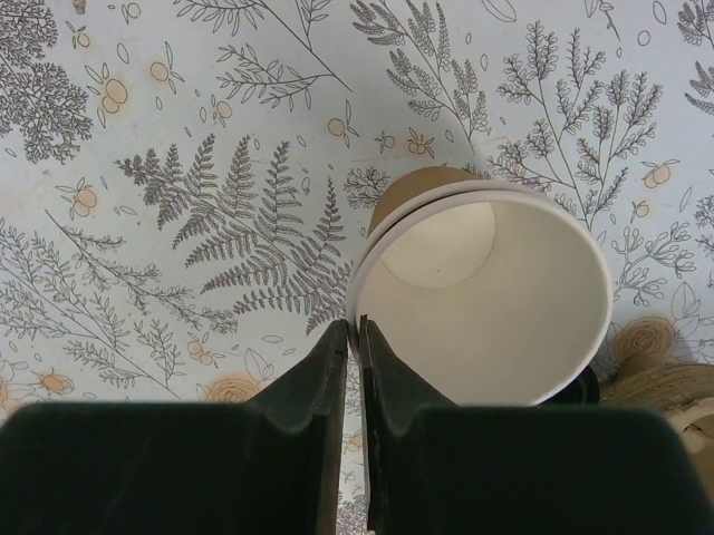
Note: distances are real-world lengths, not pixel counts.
**Question:** how far point (562,362) from point (324,201)
**Answer:** 14.0 cm.

**Question:** Estimate the distance that separates point (304,332) and point (663,330).
**Answer:** 22.3 cm.

**Question:** closer to camera: point (293,70) or point (562,362)?
**Answer:** Point (562,362).

**Question:** At what distance from the camera does point (304,332) appear?
**Answer:** 26.9 cm.

**Question:** In this photo, does point (233,279) lie less than 50 cm from the point the shot was taken from? Return a boolean.
**Answer:** True

**Question:** Which would the camera see as farther away: point (538,353) or point (663,330)?
**Answer:** Point (663,330).

**Question:** Depth to point (324,201), please.
**Answer:** 23.5 cm.

